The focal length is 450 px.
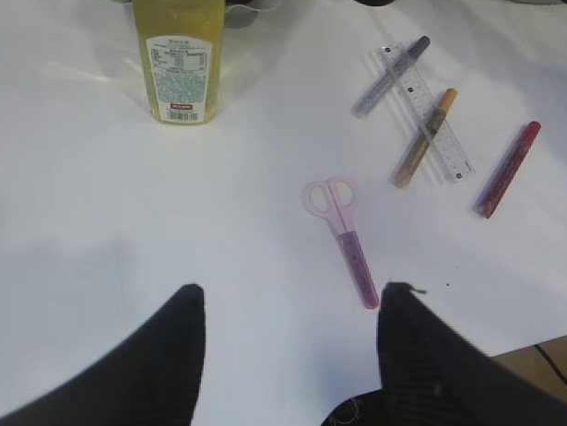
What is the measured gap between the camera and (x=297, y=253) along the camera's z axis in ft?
1.319

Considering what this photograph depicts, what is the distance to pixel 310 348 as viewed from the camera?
0.381m

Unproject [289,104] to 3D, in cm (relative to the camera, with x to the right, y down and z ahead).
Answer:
(0.6, -10.7, 44.5)

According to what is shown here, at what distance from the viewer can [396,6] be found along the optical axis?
1.662ft

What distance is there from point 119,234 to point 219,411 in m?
0.162

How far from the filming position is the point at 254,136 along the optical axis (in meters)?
0.428

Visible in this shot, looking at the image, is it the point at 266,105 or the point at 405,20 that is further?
the point at 405,20

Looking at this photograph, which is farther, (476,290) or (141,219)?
(476,290)

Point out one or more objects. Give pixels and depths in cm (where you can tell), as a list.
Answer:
- clear ruler (429,113)
- bottle (180,59): 32.0 cm

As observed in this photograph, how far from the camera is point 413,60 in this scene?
1.583 feet

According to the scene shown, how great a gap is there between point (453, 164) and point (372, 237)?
4.76 inches

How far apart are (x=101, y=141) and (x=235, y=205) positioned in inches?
5.09

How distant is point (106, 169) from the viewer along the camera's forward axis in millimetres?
392

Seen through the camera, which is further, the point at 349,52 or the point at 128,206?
the point at 349,52

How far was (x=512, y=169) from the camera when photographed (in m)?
0.459

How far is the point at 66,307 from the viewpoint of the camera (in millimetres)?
356

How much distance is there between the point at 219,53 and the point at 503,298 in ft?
1.092

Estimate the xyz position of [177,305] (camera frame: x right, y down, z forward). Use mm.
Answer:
(-24, 21, 104)
